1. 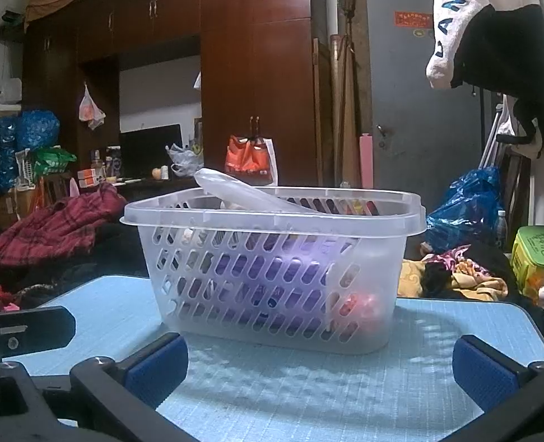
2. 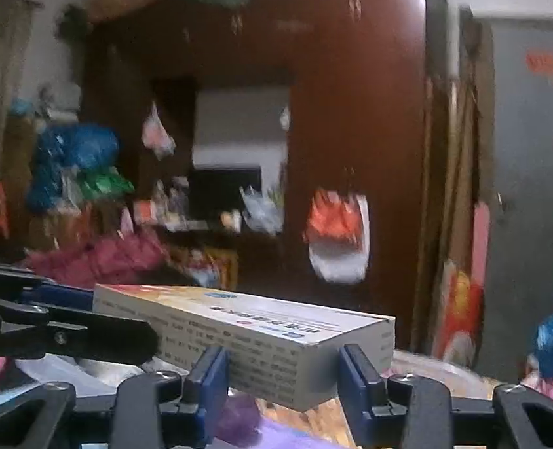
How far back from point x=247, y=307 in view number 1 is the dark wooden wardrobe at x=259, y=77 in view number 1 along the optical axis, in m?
2.18 m

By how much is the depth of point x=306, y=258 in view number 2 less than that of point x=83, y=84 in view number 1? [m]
0.42 m

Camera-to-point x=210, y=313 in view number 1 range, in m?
0.39 m

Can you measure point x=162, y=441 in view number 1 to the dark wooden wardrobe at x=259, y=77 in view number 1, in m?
2.67 m

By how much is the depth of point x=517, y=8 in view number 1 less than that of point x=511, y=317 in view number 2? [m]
1.21 m

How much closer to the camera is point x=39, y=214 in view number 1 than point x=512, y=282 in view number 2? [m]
0.88 m

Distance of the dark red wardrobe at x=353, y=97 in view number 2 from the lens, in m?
2.49 m

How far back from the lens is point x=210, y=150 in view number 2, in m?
3.51 m

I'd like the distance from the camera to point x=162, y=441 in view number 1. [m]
0.06 m

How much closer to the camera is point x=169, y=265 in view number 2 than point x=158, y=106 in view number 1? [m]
1.75 m

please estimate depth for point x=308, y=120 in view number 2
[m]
2.63 m

